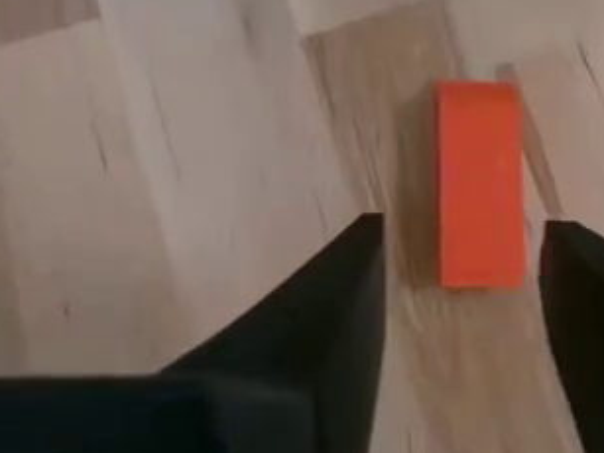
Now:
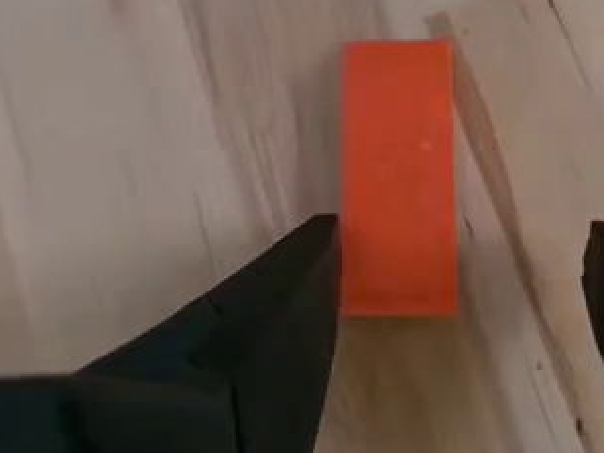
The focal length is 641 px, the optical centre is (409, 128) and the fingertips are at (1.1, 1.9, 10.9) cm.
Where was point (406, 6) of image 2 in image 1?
[479, 55]
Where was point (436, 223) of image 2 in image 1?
[508, 219]
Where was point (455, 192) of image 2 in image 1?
[522, 196]
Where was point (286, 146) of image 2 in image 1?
[389, 158]
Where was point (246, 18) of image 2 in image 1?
[357, 58]
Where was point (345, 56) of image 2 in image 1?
[436, 91]
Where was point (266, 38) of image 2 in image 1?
[373, 74]
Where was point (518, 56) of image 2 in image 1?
[562, 97]
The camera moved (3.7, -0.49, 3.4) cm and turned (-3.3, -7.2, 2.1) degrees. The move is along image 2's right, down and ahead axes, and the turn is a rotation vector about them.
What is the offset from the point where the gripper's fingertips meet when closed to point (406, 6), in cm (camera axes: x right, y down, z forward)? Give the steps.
Match in image 1: (479, 55)
Lens distortion: small
Corrected for the turn = (479, 55) rotated by (3.3, 7.2, -2.1) degrees = (560, 11)
Shift in x = 560 - 406 = 154 px
Pixels from centre = 560 - 409 = 151 px
Depth = (focal length · move right - pixels from centre · move ahead) / shift = (641 · 3.7 - 151 · 3.4) / 154 = (2371.7 - 513.4) / 154 = 1858.3 / 154 = 12.1 cm
Right of the camera = (x - centre x) · depth / focal length = (406 - 409) · 12.1 / 641 = -0.1 cm
Down from the camera = (y - centre y) · depth / focal length = (6 - 128) · 12.1 / 641 = -2.3 cm
Offset = (right, down, depth) - fingertips = (-0.1, -2.3, 12.1) - (1.1, 1.9, 10.9) = (-1.2, -4.2, 1.2) cm
Between the fingers? no
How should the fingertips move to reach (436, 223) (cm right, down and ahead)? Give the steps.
Match in image 1: (508, 219)
Lens distortion: small
Corrected for the turn = (508, 219) rotated by (3.3, 7.2, -2.1) degrees = (594, 178)
Shift in x = 594 - 436 = 158 px
Pixels from centre = 594 - 409 = 185 px
Depth = (focal length · move right - pixels from centre · move ahead) / shift = (641 · 3.7 - 185 · 3.4) / 158 = (2371.7 - 629) / 158 = 1742.7 / 158 = 11.0 cm
Right of the camera = (x - centre x) · depth / focal length = (436 - 409) · 11.0 / 641 = 0.5 cm
Down from the camera = (y - centre y) · depth / focal length = (223 - 128) · 11.0 / 641 = 1.6 cm
Offset = (right, down, depth) - fingertips = (0.5, 1.6, 11.0) - (1.1, 1.9, 10.9) = (-0.6, -0.3, 0.1) cm
Between the fingers? yes
